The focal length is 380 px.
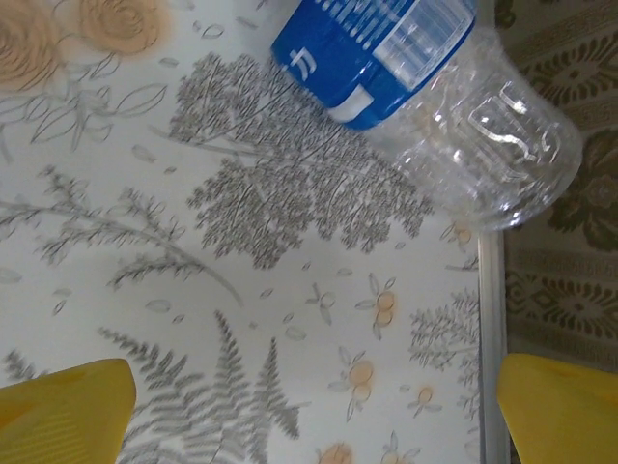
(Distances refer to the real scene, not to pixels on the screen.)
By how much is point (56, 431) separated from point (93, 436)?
13mm

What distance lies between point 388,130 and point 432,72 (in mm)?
28

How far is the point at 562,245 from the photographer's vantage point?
0.235 meters

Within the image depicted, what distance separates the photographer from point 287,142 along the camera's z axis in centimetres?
16.5

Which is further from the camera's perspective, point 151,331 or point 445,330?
point 445,330

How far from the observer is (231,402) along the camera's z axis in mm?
161

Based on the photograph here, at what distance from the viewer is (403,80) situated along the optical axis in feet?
0.400

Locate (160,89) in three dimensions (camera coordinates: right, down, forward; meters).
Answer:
(-0.059, -0.055, 0.145)

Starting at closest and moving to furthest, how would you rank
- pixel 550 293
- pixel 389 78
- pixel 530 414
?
pixel 530 414 < pixel 389 78 < pixel 550 293

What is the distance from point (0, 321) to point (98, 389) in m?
0.081

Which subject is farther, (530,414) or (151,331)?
(151,331)

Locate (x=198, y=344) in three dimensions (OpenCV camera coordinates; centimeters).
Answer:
(-4.7, 4.6, 15.5)

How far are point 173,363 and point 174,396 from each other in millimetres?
14

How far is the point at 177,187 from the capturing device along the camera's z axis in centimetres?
14.9

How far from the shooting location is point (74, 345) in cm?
13.8

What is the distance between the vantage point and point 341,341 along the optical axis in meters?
0.179

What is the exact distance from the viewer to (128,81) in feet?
0.464

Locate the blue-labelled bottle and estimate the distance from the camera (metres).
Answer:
(416, 68), 0.120 metres
